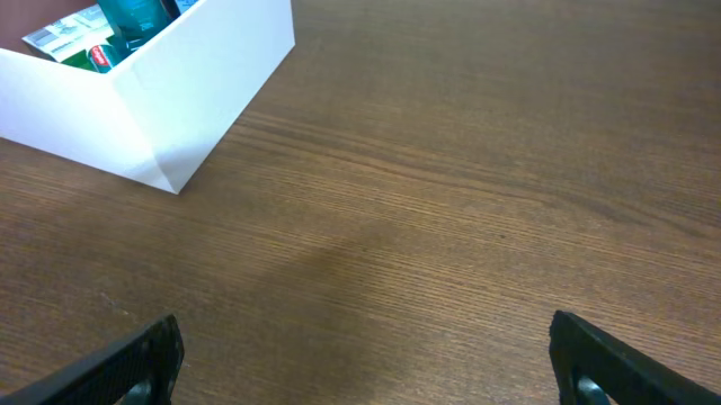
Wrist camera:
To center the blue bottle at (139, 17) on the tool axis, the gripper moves six inches left and three inches up.
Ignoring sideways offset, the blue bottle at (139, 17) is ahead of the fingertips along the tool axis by nine inches.
